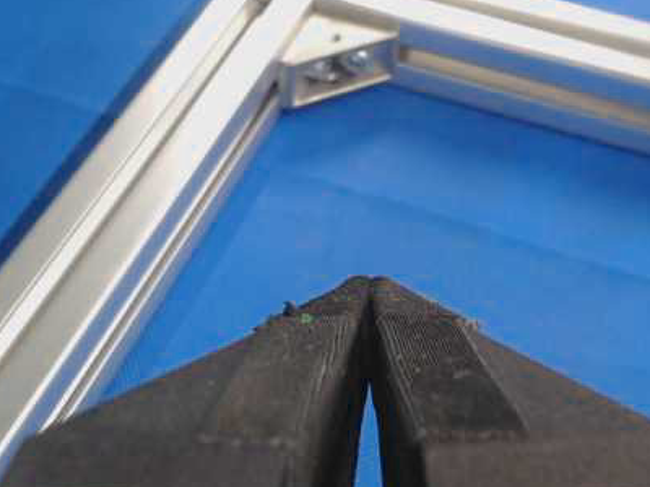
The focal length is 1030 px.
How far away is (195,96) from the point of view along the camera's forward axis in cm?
31.1

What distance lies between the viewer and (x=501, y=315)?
0.28 metres

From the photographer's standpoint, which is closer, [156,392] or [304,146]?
[156,392]

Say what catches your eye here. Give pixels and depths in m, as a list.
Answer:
- small silver corner bracket (337,62): 0.323 m
- blue desk (585,257): 0.291 m

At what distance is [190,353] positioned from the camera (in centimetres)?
26.8

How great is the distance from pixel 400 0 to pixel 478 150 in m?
0.05

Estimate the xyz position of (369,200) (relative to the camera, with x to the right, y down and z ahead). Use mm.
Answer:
(13, -13, 304)

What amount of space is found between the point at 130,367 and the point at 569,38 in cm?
16.4

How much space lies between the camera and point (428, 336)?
117mm

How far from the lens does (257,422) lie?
86 millimetres

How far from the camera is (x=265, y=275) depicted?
0.29 m

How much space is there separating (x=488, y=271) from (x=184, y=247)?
84 millimetres

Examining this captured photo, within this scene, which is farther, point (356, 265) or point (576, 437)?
point (356, 265)

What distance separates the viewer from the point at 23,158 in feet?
1.03

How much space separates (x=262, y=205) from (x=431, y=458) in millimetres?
230

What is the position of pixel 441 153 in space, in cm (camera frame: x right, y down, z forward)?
(3.6, -2.8, 31.8)

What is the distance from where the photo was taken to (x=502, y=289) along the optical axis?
28.3cm

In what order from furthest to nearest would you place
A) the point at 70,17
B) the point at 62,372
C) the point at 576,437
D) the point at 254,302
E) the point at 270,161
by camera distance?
the point at 70,17, the point at 270,161, the point at 254,302, the point at 62,372, the point at 576,437
